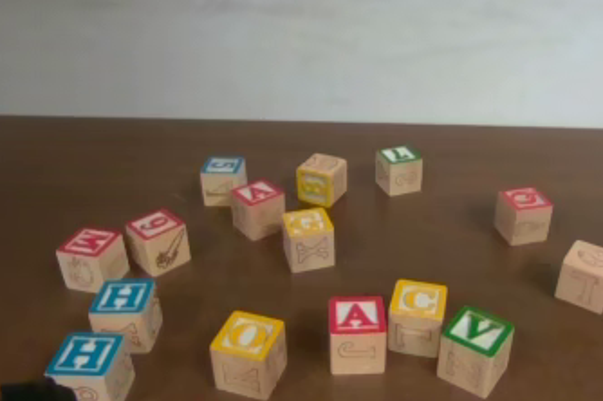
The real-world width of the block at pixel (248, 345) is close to 4.1 cm.
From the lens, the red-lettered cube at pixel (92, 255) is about 36.4 cm away.
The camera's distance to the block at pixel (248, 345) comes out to 29.9 cm.
